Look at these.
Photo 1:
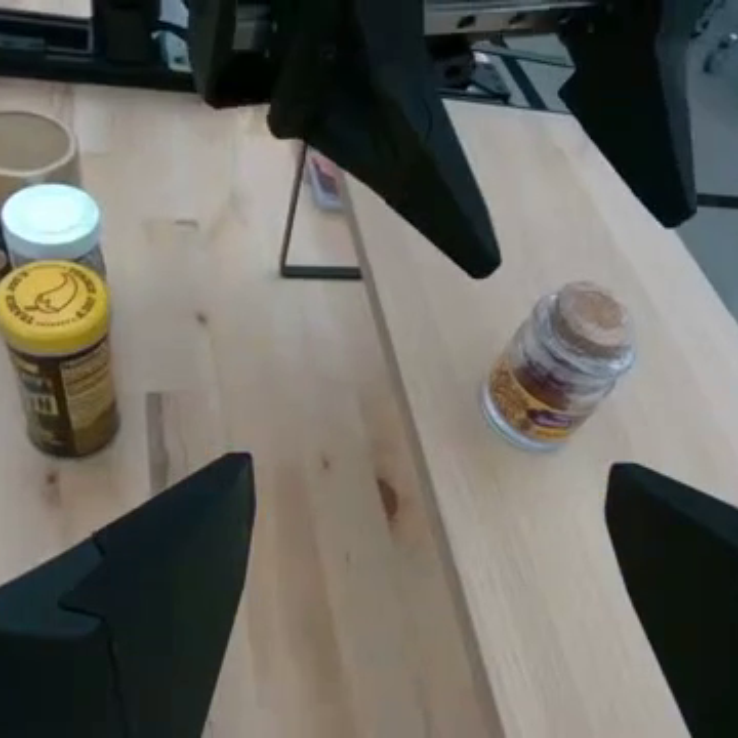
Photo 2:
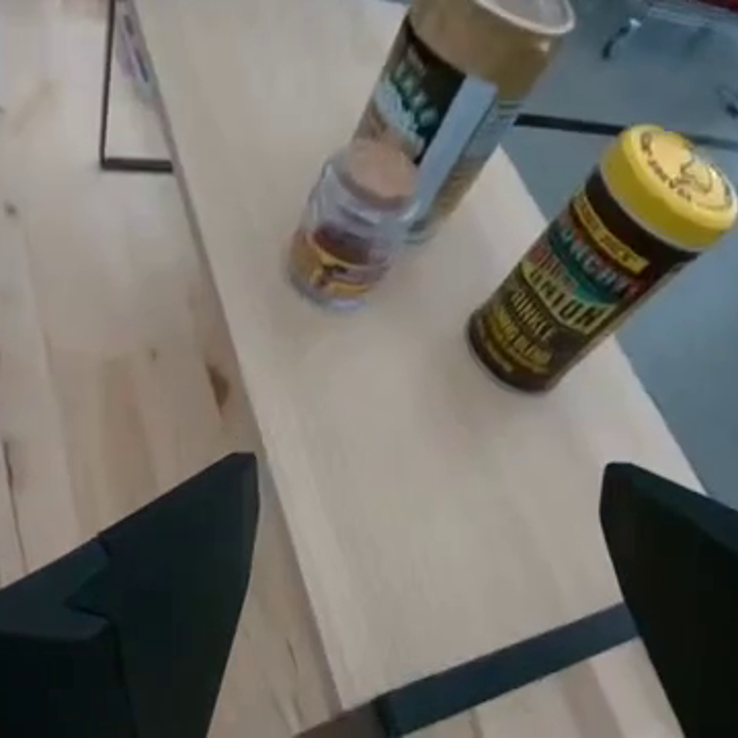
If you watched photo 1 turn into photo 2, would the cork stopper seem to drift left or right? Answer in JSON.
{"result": "left"}

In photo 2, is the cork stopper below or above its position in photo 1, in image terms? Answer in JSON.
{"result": "above"}

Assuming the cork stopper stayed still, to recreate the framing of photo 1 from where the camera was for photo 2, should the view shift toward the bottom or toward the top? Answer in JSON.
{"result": "toward the top"}

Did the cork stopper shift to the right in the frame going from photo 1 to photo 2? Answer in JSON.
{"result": "no"}

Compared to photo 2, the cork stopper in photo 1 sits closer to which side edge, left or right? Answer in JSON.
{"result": "right"}

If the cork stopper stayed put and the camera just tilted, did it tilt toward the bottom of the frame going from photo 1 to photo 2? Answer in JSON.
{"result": "yes"}

